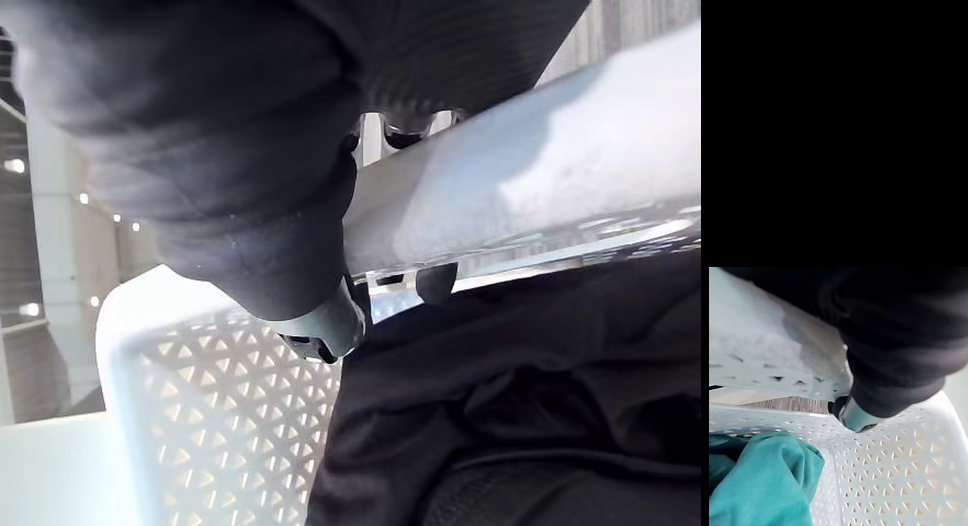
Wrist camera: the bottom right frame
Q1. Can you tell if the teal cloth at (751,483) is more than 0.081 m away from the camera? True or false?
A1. True

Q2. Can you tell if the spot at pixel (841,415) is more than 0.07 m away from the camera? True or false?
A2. True

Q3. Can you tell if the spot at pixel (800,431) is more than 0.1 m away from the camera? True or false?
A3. True

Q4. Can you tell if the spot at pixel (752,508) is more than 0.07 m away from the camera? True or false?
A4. True

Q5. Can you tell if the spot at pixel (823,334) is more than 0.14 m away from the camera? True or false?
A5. False

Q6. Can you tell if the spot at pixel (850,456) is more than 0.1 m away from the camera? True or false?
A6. True

